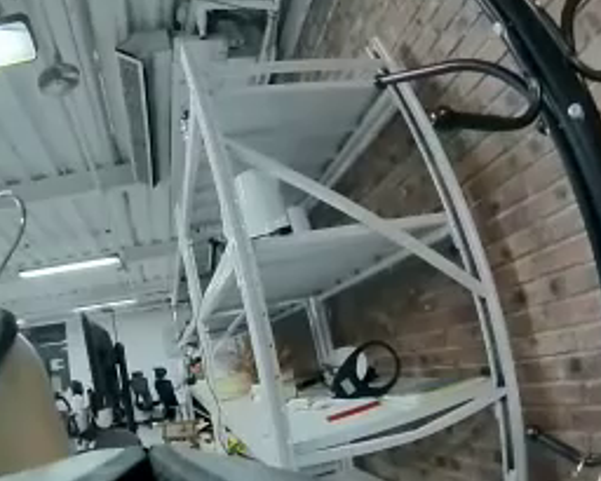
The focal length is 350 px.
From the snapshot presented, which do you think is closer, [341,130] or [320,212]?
[341,130]

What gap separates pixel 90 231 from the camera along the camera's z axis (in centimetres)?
340.5

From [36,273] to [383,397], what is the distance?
12.041 feet

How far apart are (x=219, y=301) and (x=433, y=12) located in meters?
1.118

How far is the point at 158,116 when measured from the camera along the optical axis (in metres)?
1.991

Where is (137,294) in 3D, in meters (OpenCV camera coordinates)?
(-1.834, 0.617, 3.754)

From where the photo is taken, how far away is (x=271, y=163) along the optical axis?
0.838m

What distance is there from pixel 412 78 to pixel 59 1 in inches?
69.03

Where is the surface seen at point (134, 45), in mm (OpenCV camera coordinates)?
(-739, -1006, 1545)

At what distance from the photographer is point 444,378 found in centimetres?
114.9

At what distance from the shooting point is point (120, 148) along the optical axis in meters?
2.566

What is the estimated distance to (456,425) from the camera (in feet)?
3.778

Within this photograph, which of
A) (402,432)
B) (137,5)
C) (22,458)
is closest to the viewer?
(22,458)

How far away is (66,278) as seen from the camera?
3.349 m

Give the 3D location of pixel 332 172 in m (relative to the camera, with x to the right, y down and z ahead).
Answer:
(0.139, -0.286, 1.585)

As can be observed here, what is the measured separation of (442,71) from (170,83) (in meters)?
1.731

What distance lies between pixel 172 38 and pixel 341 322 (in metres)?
1.646

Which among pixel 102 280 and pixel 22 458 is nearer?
pixel 22 458

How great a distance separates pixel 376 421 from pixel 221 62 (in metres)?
1.660

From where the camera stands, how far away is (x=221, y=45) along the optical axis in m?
1.593

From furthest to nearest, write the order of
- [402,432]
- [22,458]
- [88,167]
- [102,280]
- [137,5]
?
[102,280], [88,167], [137,5], [402,432], [22,458]

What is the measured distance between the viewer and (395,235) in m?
0.883

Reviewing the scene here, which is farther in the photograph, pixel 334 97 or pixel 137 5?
pixel 137 5
